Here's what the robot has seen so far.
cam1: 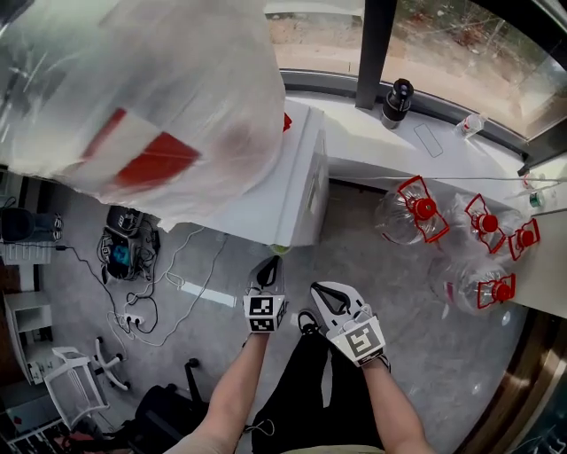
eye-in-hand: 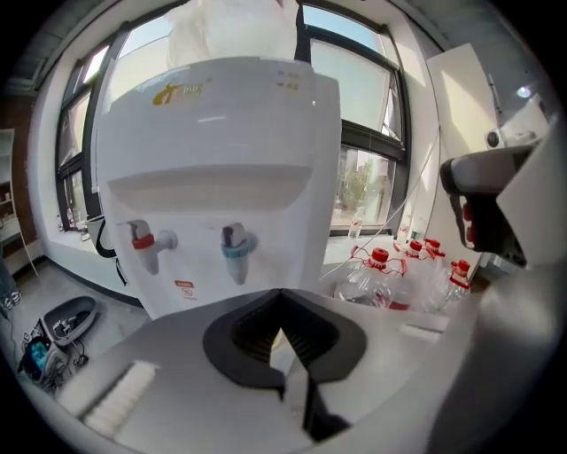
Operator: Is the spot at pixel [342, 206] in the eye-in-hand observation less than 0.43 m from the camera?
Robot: no
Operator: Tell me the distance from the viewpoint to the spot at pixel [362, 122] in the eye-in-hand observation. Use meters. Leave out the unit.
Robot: 0.752
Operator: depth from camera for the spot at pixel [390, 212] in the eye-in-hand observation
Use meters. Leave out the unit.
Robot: 0.948
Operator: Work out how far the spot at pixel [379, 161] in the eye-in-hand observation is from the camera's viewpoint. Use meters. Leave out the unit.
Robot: 0.833
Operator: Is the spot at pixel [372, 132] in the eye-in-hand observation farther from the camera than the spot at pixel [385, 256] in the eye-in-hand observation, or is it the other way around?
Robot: spot at pixel [372, 132] in the eye-in-hand observation
